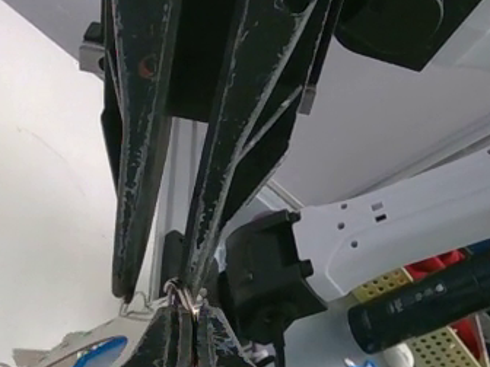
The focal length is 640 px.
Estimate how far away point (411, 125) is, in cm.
79.4
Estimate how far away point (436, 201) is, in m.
0.45
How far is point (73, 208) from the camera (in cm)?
53.7
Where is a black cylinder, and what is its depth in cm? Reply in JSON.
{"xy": [474, 284], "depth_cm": 75.0}
